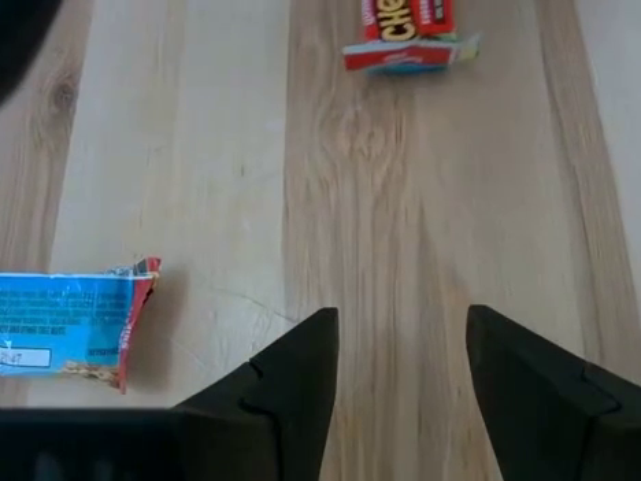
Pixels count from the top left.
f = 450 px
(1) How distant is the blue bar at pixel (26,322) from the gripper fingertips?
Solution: around 11.9 cm
